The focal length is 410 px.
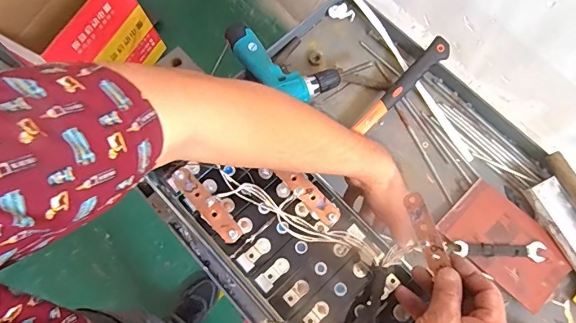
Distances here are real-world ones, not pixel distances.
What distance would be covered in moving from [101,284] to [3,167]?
4.600 ft

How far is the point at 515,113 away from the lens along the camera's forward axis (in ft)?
4.347

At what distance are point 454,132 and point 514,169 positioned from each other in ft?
0.424

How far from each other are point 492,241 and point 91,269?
50.16 inches

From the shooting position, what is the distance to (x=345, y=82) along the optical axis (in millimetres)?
844

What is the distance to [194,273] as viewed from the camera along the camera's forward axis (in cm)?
137.1

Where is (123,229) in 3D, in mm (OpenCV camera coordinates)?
(-568, 235, 1409)

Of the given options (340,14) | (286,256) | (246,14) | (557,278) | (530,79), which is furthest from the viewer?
(246,14)

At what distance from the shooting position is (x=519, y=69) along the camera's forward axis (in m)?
1.237

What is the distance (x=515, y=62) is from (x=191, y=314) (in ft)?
4.100

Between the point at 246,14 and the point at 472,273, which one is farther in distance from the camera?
the point at 246,14

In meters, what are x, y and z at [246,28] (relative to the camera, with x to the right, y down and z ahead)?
(-0.080, -0.253, 0.773)

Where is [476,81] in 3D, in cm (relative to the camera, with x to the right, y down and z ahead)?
(63.3, -26.8, 136.7)

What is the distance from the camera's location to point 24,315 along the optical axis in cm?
23.0

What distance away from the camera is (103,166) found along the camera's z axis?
231mm

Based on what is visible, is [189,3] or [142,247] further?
[189,3]

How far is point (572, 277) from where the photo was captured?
0.717 meters

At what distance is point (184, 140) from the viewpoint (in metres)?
0.299

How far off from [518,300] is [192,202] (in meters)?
0.588

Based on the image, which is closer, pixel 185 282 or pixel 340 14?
pixel 340 14

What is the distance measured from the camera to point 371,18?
0.880 meters

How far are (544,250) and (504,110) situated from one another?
758 mm

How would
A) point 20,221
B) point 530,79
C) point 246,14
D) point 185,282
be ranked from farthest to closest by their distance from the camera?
point 246,14
point 185,282
point 530,79
point 20,221
